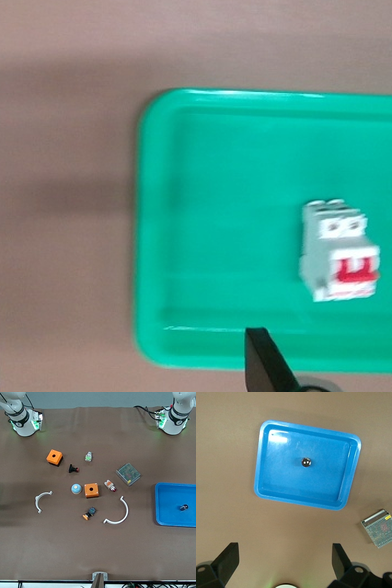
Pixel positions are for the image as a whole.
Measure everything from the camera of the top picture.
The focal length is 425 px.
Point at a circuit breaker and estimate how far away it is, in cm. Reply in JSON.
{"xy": [339, 251], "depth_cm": 32.9}
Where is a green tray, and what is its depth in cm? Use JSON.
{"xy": [179, 246], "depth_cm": 39.8}
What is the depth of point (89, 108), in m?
0.36
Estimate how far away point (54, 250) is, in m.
0.40
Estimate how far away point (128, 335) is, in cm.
43.0
